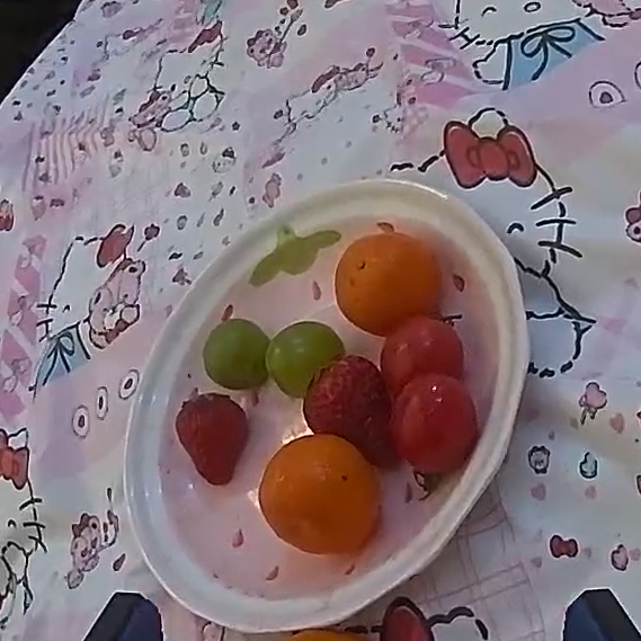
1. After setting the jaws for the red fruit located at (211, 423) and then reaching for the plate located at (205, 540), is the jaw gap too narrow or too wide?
too narrow
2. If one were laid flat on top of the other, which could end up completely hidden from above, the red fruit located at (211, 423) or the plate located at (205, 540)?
the red fruit
